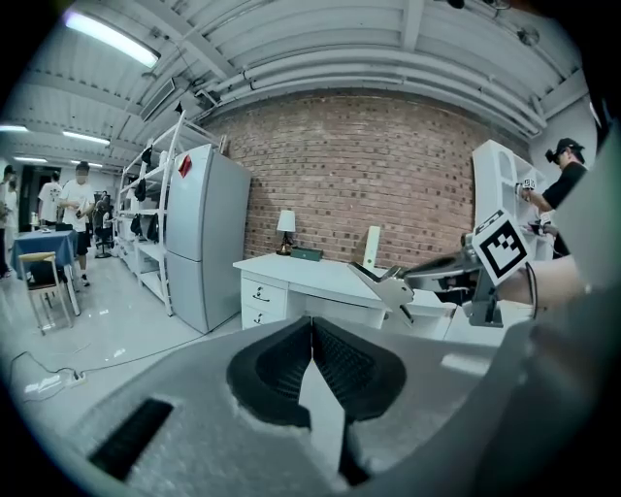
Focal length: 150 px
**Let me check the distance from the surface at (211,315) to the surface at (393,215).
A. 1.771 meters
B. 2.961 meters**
A. 1.771 meters

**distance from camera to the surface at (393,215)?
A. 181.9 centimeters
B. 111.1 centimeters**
B. 111.1 centimeters

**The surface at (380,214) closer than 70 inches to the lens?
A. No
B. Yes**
B. Yes

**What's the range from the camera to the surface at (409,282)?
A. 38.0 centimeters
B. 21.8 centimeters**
B. 21.8 centimeters

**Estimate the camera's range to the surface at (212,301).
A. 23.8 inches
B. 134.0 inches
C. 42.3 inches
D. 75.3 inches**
C. 42.3 inches

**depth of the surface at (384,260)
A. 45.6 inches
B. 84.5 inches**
A. 45.6 inches

